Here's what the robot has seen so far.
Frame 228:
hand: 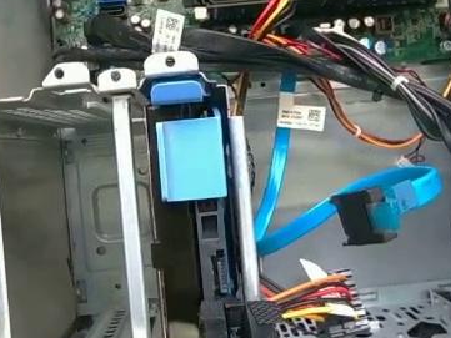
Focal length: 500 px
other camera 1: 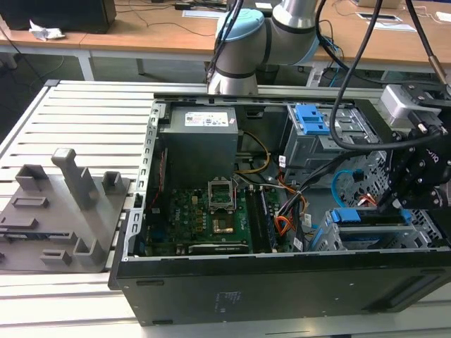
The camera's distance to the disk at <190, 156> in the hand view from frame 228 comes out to 160 mm.
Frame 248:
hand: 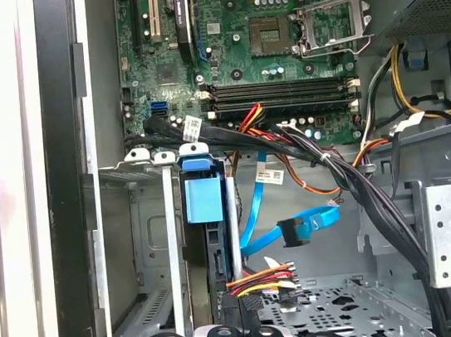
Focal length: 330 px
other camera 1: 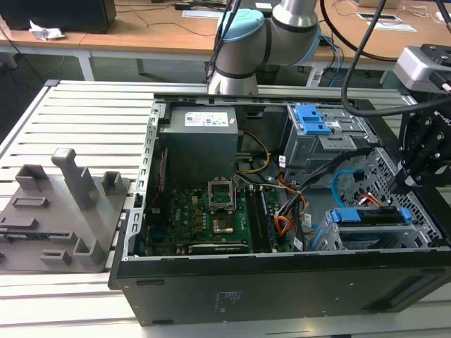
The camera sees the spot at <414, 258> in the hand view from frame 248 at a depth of 224 mm.
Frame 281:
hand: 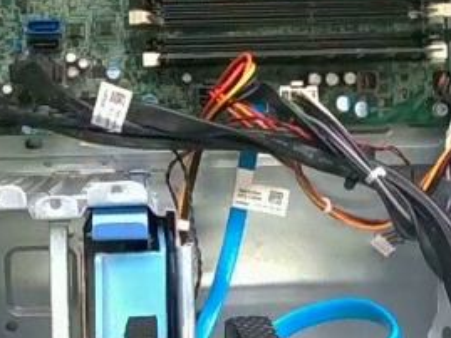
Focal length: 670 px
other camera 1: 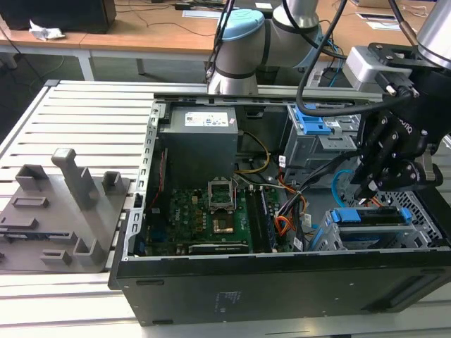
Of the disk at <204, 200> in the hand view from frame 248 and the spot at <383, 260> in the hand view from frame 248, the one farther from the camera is the spot at <383, 260> in the hand view from frame 248.
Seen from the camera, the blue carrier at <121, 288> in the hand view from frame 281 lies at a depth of 199 mm.
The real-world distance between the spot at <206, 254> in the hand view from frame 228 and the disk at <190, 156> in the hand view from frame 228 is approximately 33 mm.
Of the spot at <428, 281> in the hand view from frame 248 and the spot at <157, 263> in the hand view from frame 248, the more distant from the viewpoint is the spot at <157, 263> in the hand view from frame 248.
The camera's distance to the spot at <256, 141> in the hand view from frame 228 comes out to 316 mm.
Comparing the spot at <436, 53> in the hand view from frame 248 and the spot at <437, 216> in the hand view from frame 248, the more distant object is the spot at <436, 53> in the hand view from frame 248.
